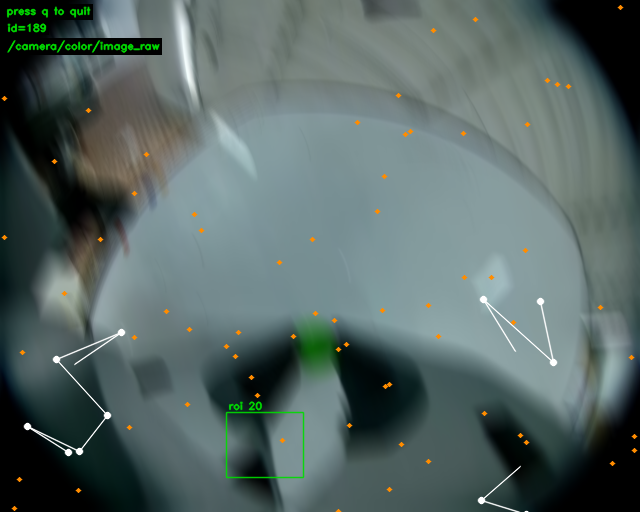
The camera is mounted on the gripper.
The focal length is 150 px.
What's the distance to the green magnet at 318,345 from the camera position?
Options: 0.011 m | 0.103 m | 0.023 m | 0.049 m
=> 0.103 m
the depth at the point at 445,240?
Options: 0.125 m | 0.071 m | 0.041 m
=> 0.125 m
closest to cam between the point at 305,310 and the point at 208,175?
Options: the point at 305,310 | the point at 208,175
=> the point at 305,310
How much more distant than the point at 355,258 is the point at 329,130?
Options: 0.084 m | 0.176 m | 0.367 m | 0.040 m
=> 0.084 m
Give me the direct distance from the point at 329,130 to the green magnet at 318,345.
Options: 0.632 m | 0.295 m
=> 0.295 m
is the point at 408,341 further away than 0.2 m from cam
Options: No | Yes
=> No
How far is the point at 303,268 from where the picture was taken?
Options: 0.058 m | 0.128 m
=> 0.128 m
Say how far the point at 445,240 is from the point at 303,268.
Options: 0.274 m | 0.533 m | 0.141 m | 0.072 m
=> 0.141 m
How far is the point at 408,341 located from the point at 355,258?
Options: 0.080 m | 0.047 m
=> 0.080 m
